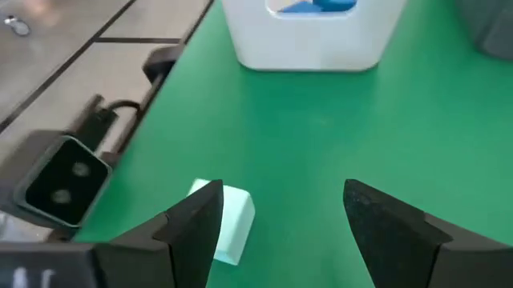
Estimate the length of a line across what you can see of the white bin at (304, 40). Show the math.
Real size ≈ 11.4 cm
Opposite edges: (231, 35), (389, 35)
Size in pixels = 389 − 231 = 158 px
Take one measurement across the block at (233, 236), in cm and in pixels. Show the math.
Real size ≈ 3.9 cm
Opposite edges: (230, 263), (240, 190)
Size in pixels = √((240 − 230)² + (263 − 190)²) = 74 px
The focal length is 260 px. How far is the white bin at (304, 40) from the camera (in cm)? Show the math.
Distance from the camera = focal length × real size / size in pixels = 260 × 11.4 / 158 = 18.8 cm
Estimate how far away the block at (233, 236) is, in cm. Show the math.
Distance from the camera = focal length × real size / size in pixels = 260 × 3.9 / 74 = 13.7 cm
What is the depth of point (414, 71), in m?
0.213
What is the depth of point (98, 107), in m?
0.182
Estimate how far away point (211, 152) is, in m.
0.188
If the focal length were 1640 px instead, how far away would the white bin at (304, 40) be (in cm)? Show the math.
Distance from the camera = focal length × real size / size in pixels = 1640 × 11.4 / 158 = 118.3 cm
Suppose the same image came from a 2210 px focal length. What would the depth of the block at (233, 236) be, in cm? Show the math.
Distance from the camera = focal length × real size / size in pixels = 2210 × 3.9 / 74 = 116.5 cm
